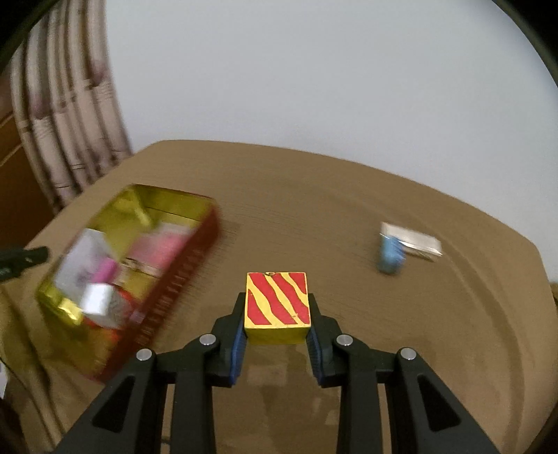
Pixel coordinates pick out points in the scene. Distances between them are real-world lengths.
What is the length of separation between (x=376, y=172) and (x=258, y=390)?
42.8cm

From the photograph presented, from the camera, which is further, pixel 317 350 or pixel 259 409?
pixel 259 409

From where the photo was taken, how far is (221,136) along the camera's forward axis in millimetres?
545

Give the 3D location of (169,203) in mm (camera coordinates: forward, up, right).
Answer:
(295, 45, -165)

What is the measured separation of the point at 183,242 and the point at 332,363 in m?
0.193

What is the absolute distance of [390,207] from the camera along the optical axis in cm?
32.1

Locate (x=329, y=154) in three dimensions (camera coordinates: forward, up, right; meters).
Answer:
(0.457, 0.179, 0.119)

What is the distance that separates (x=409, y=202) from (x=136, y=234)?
0.480m

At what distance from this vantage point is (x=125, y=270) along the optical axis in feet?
0.838

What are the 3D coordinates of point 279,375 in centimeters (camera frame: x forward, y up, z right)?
(17.1, -13.6, 0.2)

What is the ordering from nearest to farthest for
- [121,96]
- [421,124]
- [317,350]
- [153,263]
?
[317,350], [153,263], [421,124], [121,96]

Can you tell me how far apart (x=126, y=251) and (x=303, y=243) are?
277mm

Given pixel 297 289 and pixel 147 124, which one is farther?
pixel 147 124

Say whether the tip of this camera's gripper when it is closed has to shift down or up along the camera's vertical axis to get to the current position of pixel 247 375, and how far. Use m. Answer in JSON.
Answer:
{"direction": "down", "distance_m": 0.102}

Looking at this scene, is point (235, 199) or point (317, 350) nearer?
point (317, 350)

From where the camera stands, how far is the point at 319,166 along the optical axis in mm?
418

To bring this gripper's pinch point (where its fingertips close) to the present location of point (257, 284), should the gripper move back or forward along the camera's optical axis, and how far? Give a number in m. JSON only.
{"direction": "back", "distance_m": 0.026}

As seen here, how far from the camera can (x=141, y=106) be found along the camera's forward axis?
57.1 cm

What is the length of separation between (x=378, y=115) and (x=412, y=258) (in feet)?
0.946

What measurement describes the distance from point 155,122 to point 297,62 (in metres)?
0.552

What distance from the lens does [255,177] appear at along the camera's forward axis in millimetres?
403

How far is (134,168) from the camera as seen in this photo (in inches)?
20.99

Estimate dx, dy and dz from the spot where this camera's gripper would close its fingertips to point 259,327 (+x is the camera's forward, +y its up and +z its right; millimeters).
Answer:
(-41, -5, -9)

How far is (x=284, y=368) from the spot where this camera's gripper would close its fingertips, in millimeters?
105

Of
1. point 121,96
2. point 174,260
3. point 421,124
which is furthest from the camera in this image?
point 121,96

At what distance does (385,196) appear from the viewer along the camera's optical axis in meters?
0.342

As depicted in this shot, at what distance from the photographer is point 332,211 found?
0.318 meters
